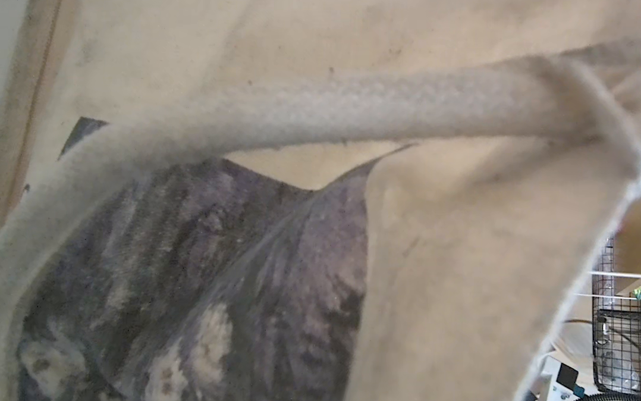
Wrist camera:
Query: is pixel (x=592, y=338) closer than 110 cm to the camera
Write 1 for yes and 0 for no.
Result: 1
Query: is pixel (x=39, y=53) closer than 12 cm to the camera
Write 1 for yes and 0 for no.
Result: 0
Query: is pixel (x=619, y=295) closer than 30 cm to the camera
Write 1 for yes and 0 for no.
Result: 0
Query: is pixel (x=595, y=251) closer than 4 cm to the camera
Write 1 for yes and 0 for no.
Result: 0
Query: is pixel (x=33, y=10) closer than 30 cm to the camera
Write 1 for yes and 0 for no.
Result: 1
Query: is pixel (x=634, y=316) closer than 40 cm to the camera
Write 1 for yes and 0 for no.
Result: 0
